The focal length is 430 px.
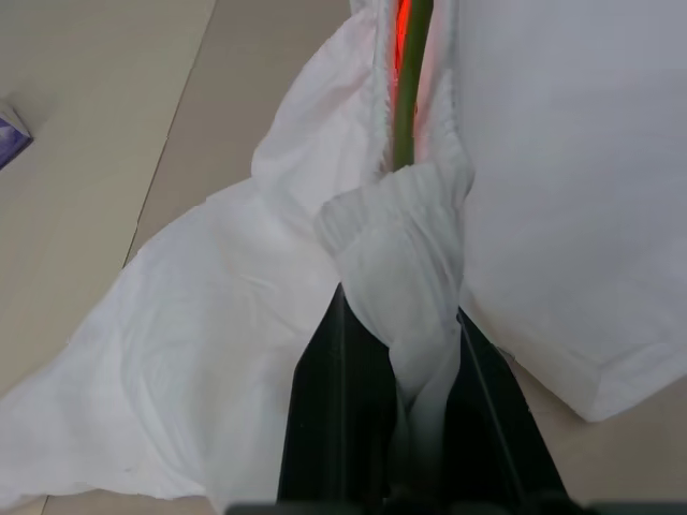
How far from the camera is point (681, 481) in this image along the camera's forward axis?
5.38 inches

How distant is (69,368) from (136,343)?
0.161 ft

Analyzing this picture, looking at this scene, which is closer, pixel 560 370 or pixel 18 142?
pixel 560 370

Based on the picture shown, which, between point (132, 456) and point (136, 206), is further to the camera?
point (136, 206)

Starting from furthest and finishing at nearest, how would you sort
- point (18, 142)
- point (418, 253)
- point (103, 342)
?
point (18, 142) → point (103, 342) → point (418, 253)

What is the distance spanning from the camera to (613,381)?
0.146 metres

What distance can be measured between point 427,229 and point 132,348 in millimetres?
171

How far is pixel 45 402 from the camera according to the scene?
0.203 m

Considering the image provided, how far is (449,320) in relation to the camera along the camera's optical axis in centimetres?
6.1

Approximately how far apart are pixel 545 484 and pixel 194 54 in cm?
37.8

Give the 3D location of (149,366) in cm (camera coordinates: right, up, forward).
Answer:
(-8.2, -4.6, 17.8)

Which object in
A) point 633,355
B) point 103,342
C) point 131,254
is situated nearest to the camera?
point 633,355

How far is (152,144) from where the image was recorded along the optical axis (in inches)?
12.00

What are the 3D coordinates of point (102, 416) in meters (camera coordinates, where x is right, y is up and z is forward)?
(-0.108, -0.071, 0.188)

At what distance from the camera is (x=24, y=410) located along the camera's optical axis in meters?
0.207

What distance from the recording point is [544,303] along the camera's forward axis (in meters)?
0.164

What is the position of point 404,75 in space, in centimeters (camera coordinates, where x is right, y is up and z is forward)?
(1.1, 3.4, 7.7)

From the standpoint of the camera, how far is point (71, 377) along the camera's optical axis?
20.2cm

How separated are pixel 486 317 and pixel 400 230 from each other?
119 millimetres

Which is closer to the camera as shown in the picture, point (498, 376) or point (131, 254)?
point (498, 376)

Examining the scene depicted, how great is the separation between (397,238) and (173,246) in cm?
16.9

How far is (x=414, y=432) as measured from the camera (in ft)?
0.200

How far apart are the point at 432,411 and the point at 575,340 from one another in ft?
0.392
